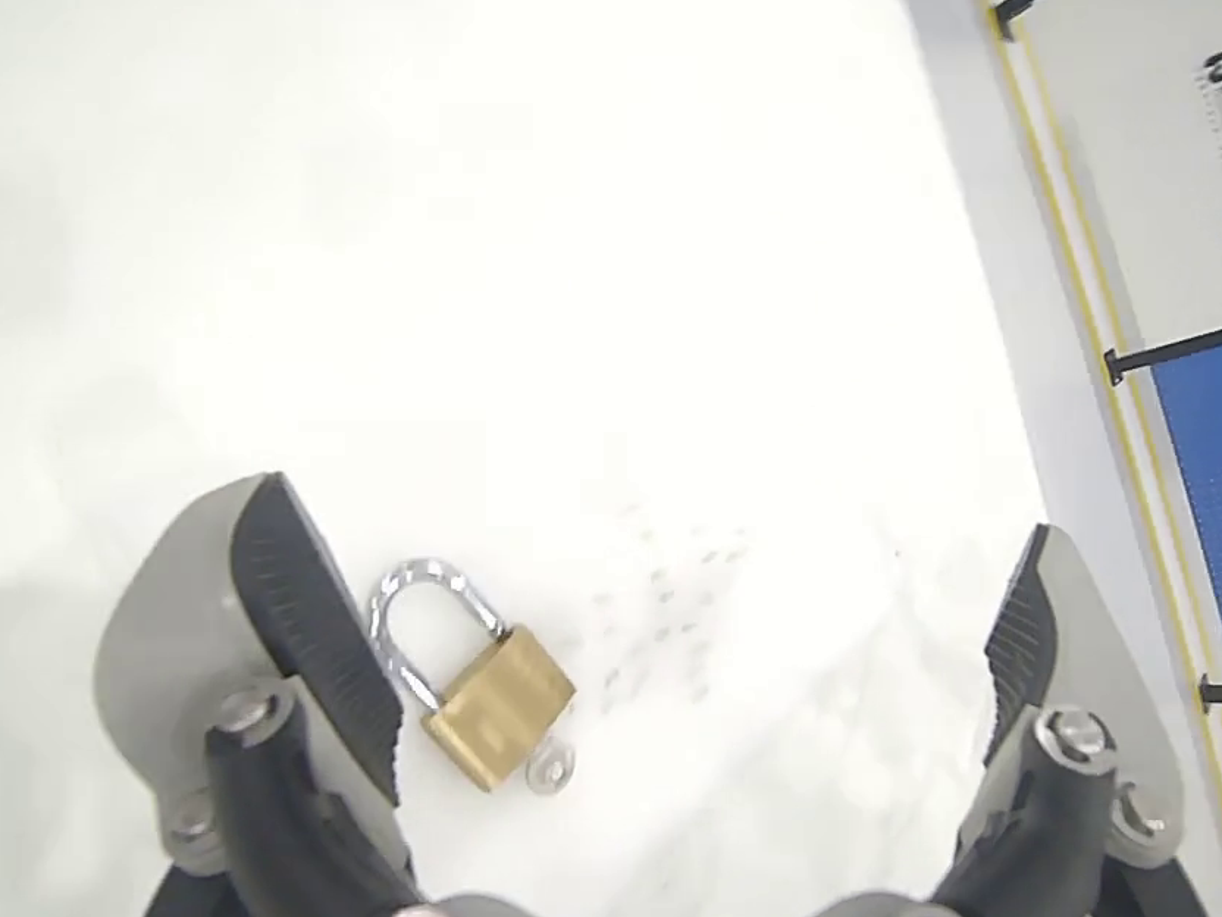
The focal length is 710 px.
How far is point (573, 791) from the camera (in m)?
0.263
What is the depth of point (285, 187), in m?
0.216
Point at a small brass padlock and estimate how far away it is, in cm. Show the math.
Location: (489, 720)
Edges: (379, 583), (540, 744)
Apparent span = sqrt((540 - 379)^2 + (744 - 583)^2) = 228 px
Real span ≈ 7.8 cm
Depth = focal length * real span / apparent span = 710 * 7.8 / 228 = 24.3 cm
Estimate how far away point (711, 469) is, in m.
0.330
